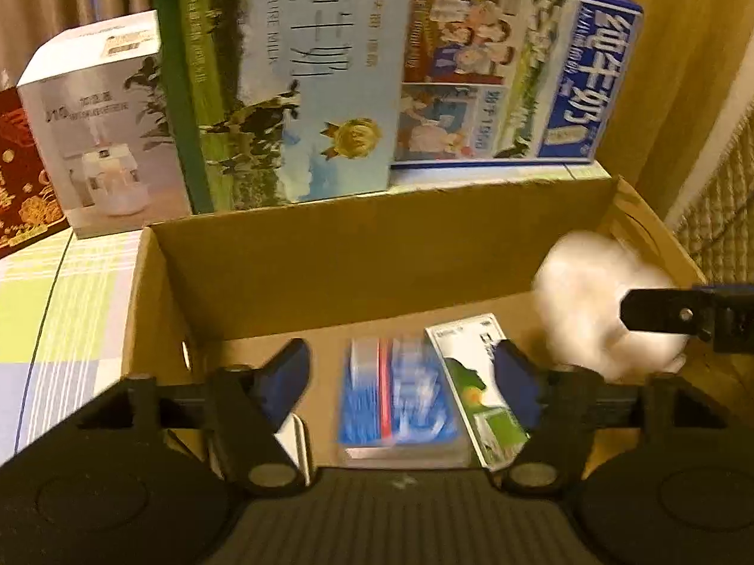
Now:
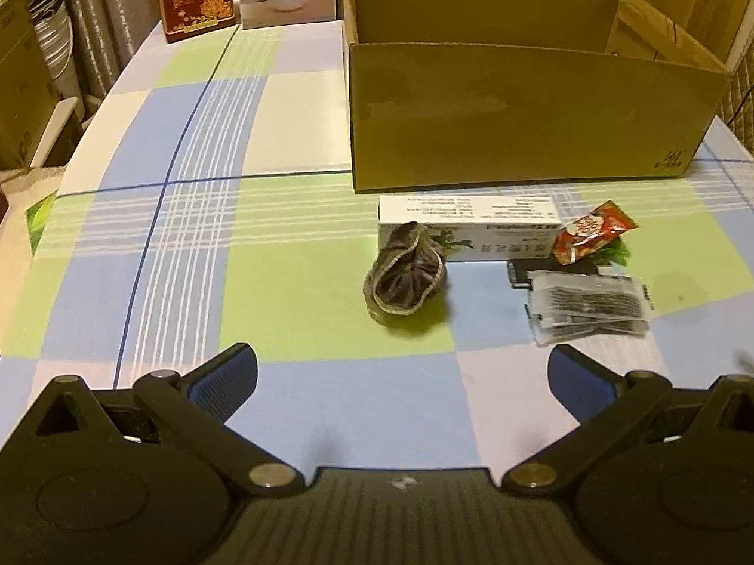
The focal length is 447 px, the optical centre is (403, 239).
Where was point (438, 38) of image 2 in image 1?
[326, 304]
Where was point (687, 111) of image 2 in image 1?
hidden
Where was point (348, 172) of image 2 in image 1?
out of view
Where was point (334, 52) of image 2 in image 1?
hidden
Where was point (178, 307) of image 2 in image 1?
out of view
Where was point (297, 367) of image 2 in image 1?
out of view
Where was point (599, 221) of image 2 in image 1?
out of view
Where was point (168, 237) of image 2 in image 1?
out of view
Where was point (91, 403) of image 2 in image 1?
on the gripper
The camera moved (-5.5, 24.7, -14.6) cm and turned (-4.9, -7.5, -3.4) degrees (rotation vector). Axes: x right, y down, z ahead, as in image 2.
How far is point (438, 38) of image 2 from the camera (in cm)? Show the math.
Match in image 1: (326, 304)
Lens distortion: too large to triangulate
Depth by eye ~ 47.2 cm
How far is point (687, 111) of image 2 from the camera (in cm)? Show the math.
Match in image 1: hidden, so can't triangulate
Depth by eye ~ 32.9 cm
